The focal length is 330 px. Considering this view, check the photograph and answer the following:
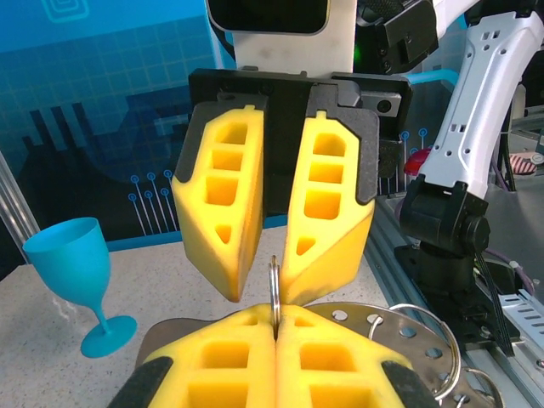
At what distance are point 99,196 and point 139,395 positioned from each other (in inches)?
29.44

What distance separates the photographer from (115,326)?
47.0 cm

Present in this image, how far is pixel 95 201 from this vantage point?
71.8cm

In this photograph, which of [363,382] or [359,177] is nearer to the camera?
[363,382]

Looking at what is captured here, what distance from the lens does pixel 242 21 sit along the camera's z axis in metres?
0.116

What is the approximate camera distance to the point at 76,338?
0.465 metres

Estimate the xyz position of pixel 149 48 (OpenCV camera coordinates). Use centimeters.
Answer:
(-22.3, -28.1, 59.6)

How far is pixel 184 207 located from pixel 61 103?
68.2 cm

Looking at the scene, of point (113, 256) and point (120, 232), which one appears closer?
point (113, 256)

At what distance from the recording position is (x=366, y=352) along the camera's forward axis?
0.219 feet

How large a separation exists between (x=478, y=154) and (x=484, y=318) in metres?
0.183

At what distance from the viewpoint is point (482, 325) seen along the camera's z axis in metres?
0.362

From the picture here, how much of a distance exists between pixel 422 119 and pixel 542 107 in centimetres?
18.9

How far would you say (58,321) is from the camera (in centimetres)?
50.8

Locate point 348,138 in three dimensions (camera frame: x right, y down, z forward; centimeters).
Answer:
(2.6, -2.2, 11.2)

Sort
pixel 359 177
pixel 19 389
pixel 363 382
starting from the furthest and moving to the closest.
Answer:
pixel 19 389 → pixel 359 177 → pixel 363 382

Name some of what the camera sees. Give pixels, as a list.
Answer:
- keyring (274, 275)
- holed metal plate (399, 331)

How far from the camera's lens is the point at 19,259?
2.348 feet
